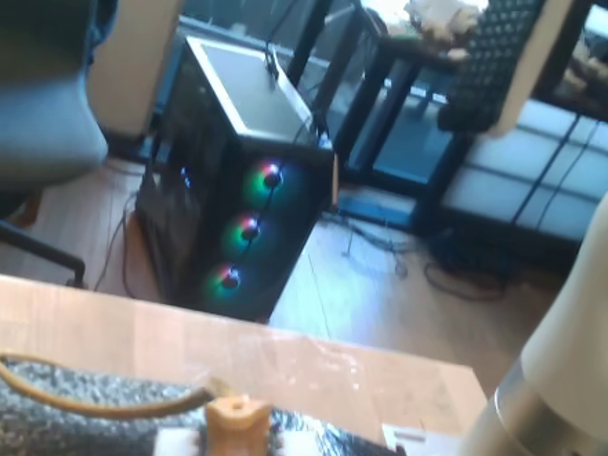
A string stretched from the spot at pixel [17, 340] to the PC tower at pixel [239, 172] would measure 3.2 ft.
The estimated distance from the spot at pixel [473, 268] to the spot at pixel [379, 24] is 3.6 ft.
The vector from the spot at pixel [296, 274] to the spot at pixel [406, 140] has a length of 2.2 ft.
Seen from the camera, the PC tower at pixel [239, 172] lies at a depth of 5.2 ft.
